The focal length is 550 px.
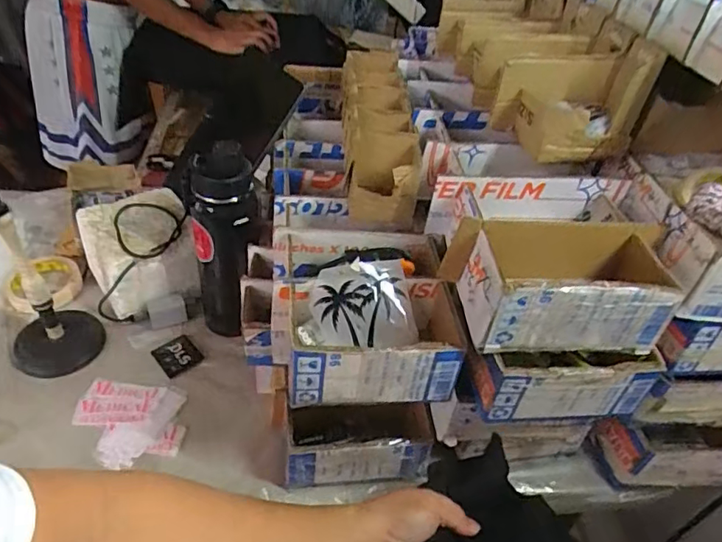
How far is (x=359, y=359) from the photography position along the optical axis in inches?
18.39

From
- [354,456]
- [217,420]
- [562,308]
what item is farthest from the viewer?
[217,420]

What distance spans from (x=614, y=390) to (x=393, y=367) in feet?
0.66

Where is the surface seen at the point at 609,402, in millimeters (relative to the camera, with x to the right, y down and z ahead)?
(228, 120, 507)

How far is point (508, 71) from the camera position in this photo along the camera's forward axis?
0.54 meters

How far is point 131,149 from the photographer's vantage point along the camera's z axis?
148.5 centimetres

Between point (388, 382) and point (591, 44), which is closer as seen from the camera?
point (388, 382)

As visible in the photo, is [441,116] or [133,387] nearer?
[441,116]

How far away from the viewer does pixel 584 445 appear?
2.275 ft

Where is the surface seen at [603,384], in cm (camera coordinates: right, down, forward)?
(21.3, 10.0, 48.7)

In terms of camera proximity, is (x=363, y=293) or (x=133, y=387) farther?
(x=133, y=387)

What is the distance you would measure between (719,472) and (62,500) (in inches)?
26.43

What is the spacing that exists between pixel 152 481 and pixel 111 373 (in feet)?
1.35

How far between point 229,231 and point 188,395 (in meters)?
0.22

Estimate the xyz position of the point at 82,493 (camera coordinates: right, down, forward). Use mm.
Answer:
(-159, 127, 316)

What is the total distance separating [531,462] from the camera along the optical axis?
658 mm

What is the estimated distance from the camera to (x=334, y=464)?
590mm

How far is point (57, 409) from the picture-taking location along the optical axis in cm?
67.3

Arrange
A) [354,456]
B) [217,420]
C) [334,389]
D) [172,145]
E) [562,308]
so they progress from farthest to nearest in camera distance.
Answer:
[172,145] → [217,420] → [354,456] → [334,389] → [562,308]

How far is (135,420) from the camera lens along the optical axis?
0.66 metres

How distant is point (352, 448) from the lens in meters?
0.57

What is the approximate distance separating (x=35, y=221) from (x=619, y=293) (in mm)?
926

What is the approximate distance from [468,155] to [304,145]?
0.23 m
